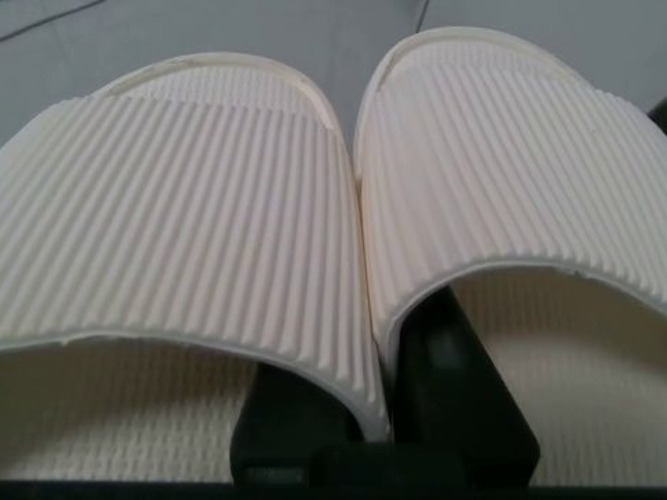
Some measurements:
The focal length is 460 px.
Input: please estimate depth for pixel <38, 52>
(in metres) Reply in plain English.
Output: That's 0.807 meters.
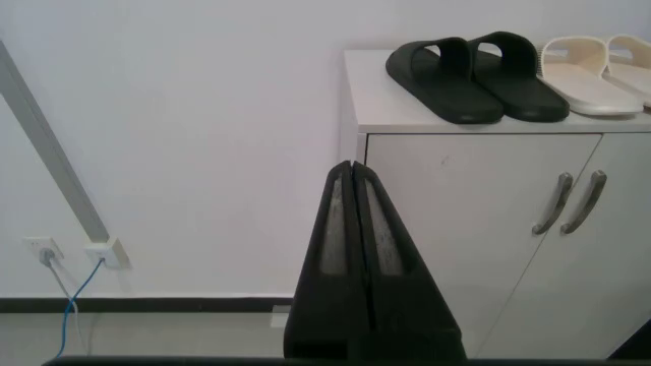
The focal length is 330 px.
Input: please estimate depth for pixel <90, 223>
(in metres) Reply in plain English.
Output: That's 0.790 meters.
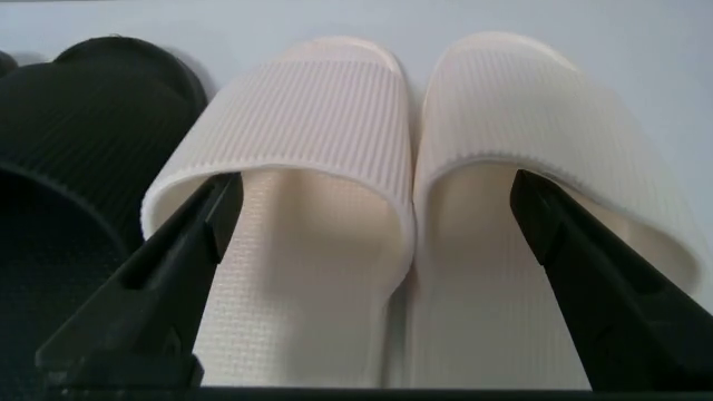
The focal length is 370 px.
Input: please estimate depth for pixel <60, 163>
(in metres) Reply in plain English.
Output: That's 0.134 meters.
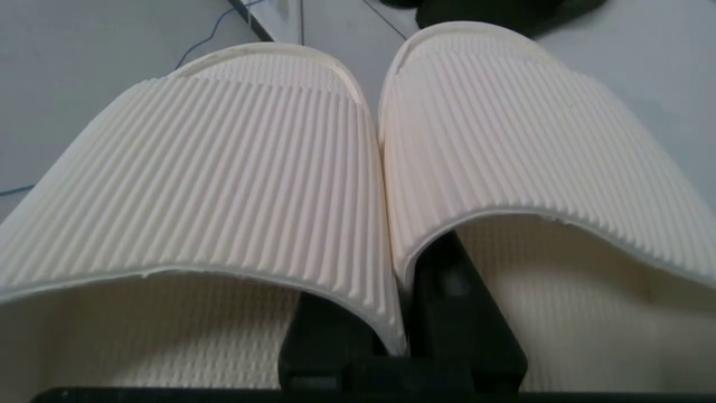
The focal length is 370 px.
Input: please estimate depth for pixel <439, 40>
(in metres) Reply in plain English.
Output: That's 0.170 meters.
